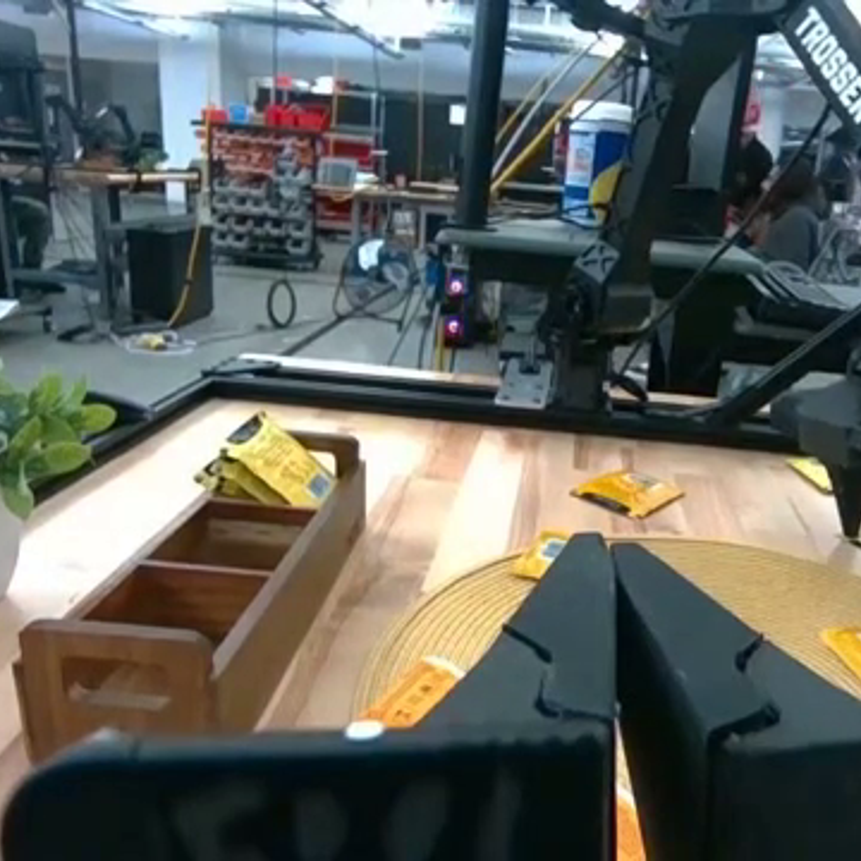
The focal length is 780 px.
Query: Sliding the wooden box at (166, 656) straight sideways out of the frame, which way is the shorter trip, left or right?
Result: left
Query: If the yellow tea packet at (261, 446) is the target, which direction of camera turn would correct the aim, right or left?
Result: left
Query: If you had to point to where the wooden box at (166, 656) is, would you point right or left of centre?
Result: left
